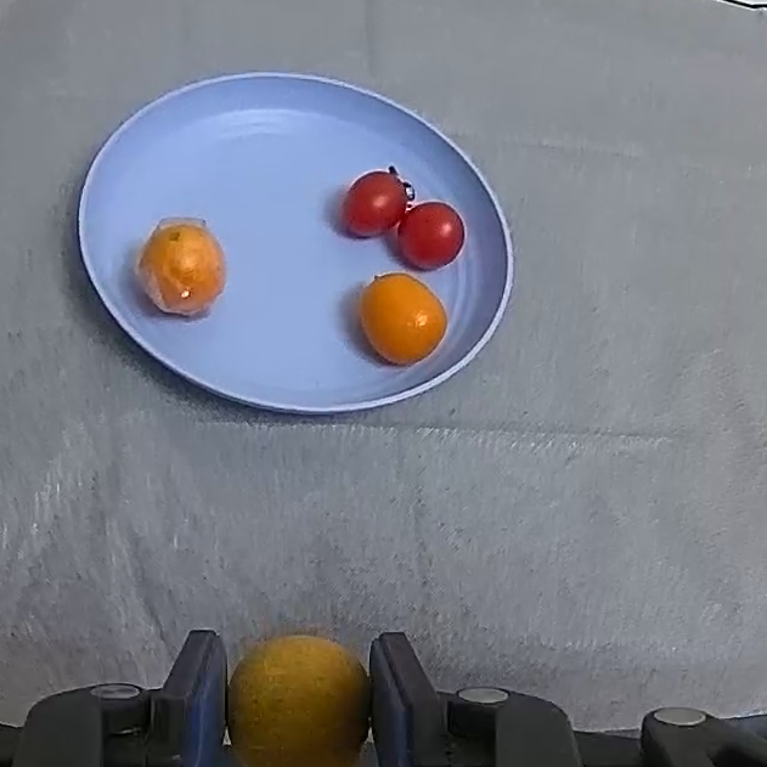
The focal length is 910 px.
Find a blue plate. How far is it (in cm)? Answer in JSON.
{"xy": [232, 134], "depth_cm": 42.9}
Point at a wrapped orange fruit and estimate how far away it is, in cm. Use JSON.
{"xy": [180, 268], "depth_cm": 35.6}
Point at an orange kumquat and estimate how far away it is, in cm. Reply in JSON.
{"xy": [402, 319], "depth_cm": 37.2}
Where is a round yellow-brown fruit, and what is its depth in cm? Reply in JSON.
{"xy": [299, 729], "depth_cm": 12.6}
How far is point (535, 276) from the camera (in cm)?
42.9
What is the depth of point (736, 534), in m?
0.38
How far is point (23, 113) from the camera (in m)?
0.43
